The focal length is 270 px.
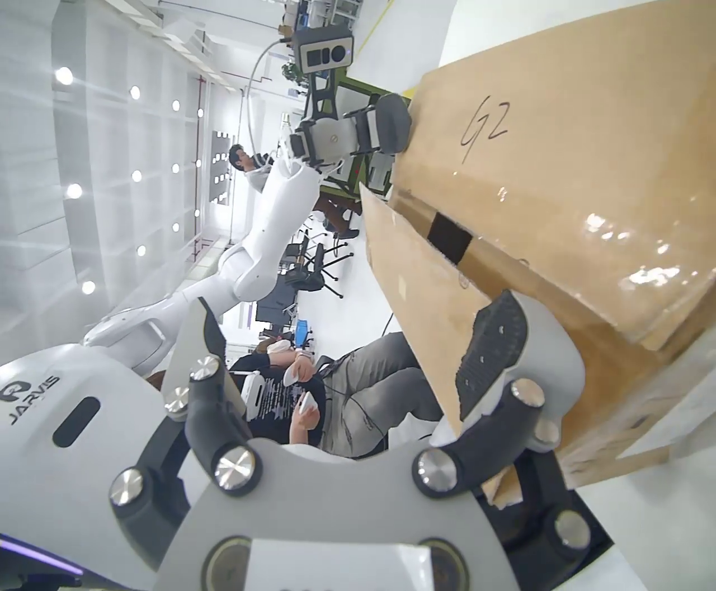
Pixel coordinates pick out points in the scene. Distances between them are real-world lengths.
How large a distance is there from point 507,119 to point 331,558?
20.9cm

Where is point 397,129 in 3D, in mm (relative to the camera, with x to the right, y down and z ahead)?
(50, -175, 291)

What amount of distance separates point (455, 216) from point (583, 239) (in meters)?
0.097

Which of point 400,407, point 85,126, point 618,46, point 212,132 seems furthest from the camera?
point 212,132

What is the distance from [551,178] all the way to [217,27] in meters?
6.693

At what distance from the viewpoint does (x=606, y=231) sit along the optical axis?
97 millimetres

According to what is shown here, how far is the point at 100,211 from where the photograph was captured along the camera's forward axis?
3.991 metres

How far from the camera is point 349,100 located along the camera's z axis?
155.5 centimetres

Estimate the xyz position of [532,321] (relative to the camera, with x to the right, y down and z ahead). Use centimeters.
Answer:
(5.2, 1.0, 7.6)

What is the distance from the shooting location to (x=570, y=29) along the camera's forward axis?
4.46 inches

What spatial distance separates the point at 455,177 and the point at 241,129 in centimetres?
693.7

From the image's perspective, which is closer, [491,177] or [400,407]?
[491,177]

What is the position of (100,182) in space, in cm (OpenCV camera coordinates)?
(-393.9, -164.3, 388.8)

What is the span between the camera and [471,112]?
189mm

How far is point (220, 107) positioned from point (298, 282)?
4.965 m

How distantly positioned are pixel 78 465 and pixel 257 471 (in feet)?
1.286

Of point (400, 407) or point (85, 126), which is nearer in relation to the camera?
point (400, 407)

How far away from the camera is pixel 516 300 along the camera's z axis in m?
0.083

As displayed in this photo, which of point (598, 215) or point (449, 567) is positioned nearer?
point (449, 567)

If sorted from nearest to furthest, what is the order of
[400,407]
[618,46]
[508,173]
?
[618,46] → [508,173] → [400,407]

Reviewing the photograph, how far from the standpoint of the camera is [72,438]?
11.00 inches

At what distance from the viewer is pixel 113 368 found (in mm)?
377

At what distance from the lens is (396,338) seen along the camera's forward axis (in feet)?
3.213
